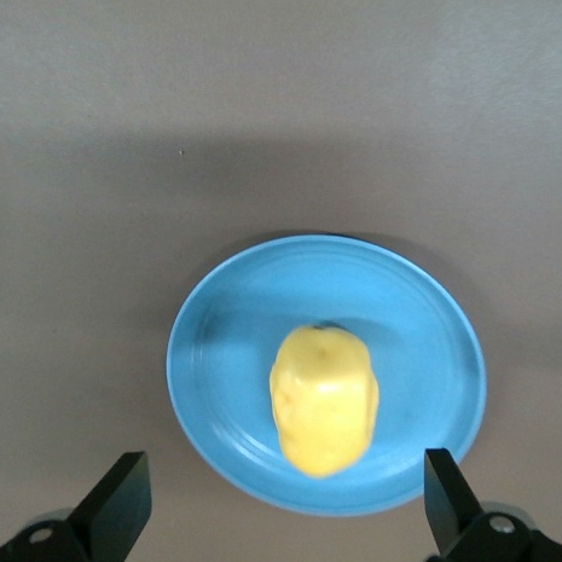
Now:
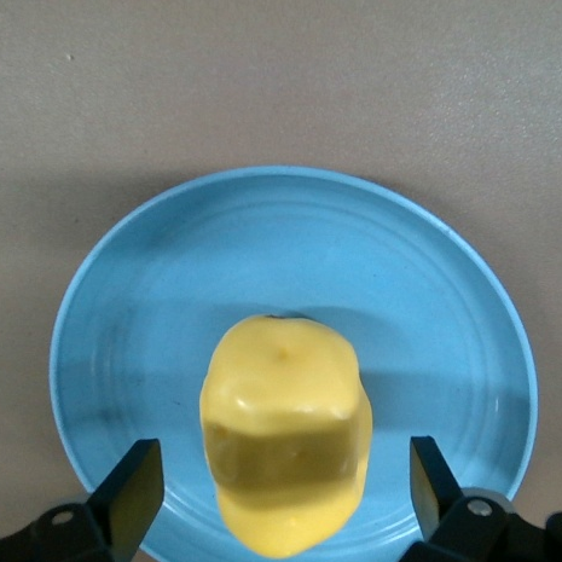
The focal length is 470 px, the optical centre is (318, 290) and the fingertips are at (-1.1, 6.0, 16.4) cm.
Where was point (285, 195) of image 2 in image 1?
[324, 249]
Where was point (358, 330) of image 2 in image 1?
[370, 333]
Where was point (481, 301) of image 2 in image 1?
[451, 319]
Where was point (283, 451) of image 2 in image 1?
[323, 411]
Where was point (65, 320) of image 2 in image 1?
[178, 326]
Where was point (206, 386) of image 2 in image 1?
[274, 370]
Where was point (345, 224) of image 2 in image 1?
[362, 265]
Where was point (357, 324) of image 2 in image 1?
[369, 329]
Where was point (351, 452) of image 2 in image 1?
[365, 412]
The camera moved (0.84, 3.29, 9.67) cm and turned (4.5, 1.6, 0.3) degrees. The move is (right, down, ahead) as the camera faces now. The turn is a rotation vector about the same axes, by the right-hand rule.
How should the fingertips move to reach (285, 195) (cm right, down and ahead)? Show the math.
Match in image 1: (324, 249)
Lens distortion: small
Corrected for the turn = (324, 249) rotated by (-4.5, -1.6, -0.3) degrees = (311, 286)
Shift in y = 286 − 195 = 91 px
Pixels from centre = 286 − 290 = -4 px
Depth = (focal length × move down − pixels from centre × move ahead) ÷ shift = (470 × 3.29 − (-4) × 9.67) ÷ 91 = (1546.3 − (-38.68)) ÷ 91 = 1584.98 ÷ 91 = 17.4 cm
Right of the camera = (x − centre x) × depth ÷ focal length = (285 − 318) × 17.4 ÷ 470 = -1.2 cm
Down from the camera = (y − centre y) × depth ÷ focal length = (195 − 290) × 17.4 ÷ 470 = -3.5 cm
Offset = (right, down, depth) − fingertips = (-1.2, -3.5, 17.4) − (-1.1, 6.0, 16.4) = (-0.1, -9.5, 1.0) cm
Between the fingers? no
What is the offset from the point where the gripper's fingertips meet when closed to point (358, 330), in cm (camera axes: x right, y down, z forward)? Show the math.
Match in image 1: (370, 333)
Lens distortion: small
Corrected for the turn = (370, 333) rotated by (-4.5, -1.6, -0.3) degrees = (358, 370)
Shift in y = 370 − 330 = 40 px
Pixels from centre = 370 − 290 = 80 px
Depth = (focal length × move down − pixels from centre × move ahead) ÷ shift = (470 × 3.29 − 80 × 9.67) ÷ 40 = (1546.3 − 773.6) ÷ 40 = 772.7 ÷ 40 = 19.3 cm
Right of the camera = (x − centre x) × depth ÷ focal length = (358 − 318) × 19.3 ÷ 470 = 1.6 cm
Down from the camera = (y − centre y) × depth ÷ focal length = (330 − 290) × 19.3 ÷ 470 = 1.6 cm
Offset = (right, down, depth) − fingertips = (1.6, 1.6, 19.3) − (-1.1, 6.0, 16.4) = (2.7, -4.4, 2.9) cm
Between the fingers? no
